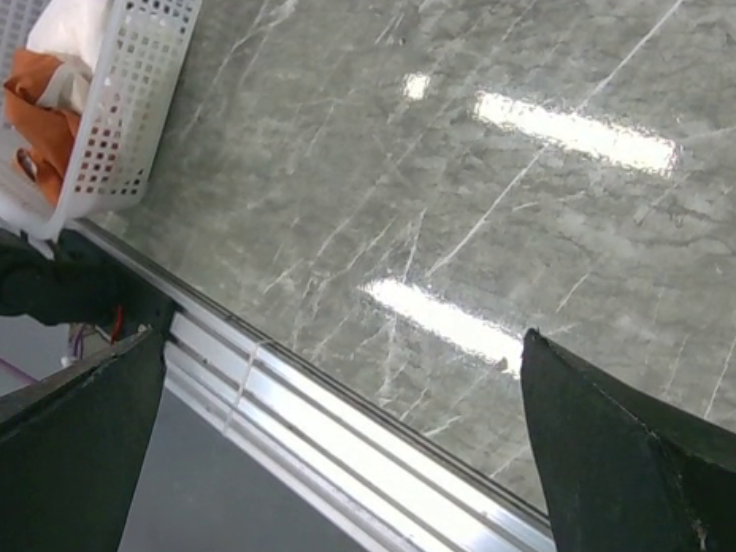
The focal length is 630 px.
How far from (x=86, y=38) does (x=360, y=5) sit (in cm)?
25.3

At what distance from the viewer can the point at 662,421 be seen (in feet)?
0.298

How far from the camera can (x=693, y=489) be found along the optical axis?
71 millimetres

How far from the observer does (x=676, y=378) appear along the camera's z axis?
354mm

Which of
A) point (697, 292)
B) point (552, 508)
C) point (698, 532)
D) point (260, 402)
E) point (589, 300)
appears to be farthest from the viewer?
point (260, 402)

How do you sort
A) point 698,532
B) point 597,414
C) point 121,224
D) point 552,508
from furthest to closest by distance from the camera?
point 121,224
point 552,508
point 597,414
point 698,532

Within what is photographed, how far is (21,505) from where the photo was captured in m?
0.088

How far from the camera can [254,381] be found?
20.82 inches

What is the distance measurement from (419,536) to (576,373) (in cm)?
36.7

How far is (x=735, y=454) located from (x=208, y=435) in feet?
1.732

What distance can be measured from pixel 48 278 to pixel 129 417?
476 mm

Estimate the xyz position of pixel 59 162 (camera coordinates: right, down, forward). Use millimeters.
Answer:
(-276, -102, 550)

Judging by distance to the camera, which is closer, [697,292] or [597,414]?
[597,414]

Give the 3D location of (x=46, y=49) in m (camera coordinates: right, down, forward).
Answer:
(-0.307, -0.216, 0.584)

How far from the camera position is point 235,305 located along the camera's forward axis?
0.545 meters

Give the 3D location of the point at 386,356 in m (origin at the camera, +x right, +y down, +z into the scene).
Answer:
(0.013, 0.059, 0.460)

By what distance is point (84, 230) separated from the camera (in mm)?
671

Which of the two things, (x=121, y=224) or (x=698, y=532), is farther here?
(x=121, y=224)

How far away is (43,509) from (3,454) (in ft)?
0.050

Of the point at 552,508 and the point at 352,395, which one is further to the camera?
the point at 352,395

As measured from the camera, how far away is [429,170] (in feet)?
1.456

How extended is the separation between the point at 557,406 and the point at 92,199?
1.689 feet

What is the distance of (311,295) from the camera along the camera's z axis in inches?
19.62
